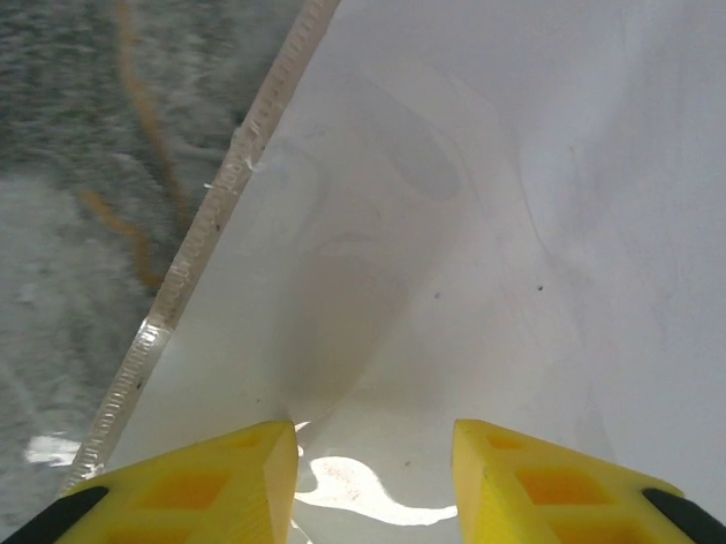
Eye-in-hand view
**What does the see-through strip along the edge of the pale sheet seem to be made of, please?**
Clear plastic, it seems.

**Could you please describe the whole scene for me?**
Two yellow gripper fingers with dark parts at their outer sides reach in from the bottom of the view. Beyond them is a large, pale, glossy surface with a clear strip along its left edge, a few dark specks and a bright reflection. To the left is a mottled grey surface with wavy orange-brown streaks.

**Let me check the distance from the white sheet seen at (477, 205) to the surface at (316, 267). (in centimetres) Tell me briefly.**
My estimate is 4.0 cm.

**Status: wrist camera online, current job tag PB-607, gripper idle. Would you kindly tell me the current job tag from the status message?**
It's PB-607.

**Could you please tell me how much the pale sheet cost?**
I'm sorry, but the photo doesn't show what it cost.

